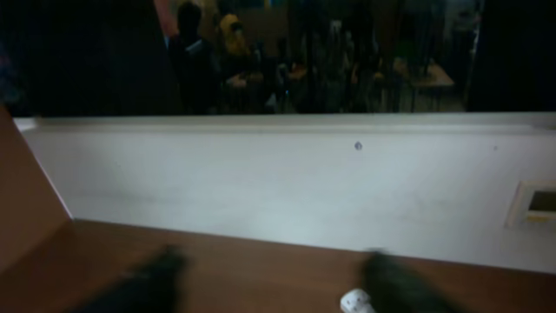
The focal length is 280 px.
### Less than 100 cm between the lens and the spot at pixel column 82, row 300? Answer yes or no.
Yes

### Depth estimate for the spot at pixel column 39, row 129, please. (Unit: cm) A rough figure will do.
Estimated at 89 cm.

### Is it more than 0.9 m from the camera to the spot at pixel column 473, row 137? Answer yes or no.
No

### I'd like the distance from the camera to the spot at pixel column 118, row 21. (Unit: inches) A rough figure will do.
The camera is 27 in from the spot at pixel column 118, row 21.

